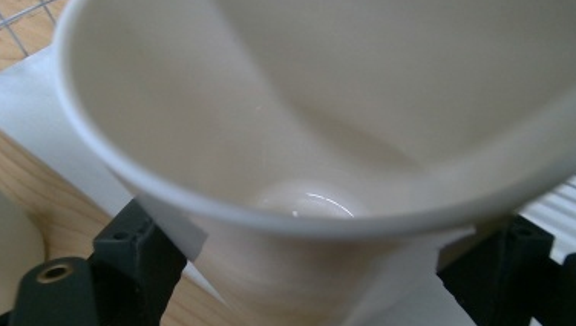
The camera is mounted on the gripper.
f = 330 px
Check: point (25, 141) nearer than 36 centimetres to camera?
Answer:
Yep.
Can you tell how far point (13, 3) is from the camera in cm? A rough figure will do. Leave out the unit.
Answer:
27
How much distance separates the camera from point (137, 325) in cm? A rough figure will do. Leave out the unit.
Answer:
7
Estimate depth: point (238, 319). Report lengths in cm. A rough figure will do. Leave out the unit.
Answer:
14
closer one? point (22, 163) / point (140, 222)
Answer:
point (140, 222)
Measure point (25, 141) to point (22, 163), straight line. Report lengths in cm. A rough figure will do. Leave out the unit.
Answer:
2
